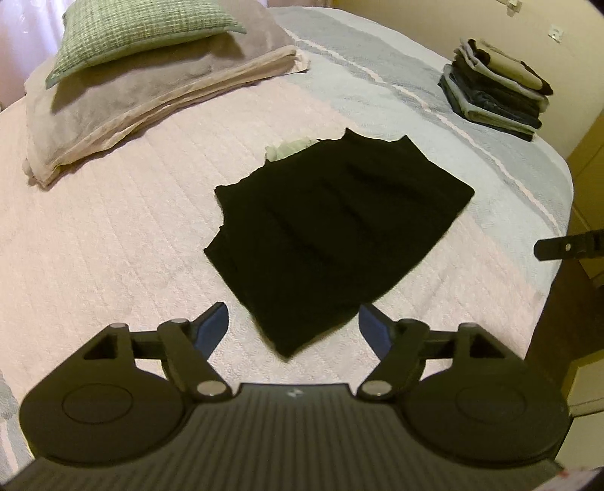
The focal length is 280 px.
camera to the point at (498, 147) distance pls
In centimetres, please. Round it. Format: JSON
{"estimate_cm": 63}

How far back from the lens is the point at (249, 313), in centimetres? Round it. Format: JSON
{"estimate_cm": 37}

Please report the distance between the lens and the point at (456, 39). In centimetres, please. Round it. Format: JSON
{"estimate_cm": 124}

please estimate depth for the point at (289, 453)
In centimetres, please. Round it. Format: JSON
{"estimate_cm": 4}

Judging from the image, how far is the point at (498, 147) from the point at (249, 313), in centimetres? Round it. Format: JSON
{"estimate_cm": 79}

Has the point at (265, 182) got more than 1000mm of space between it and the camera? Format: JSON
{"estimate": false}

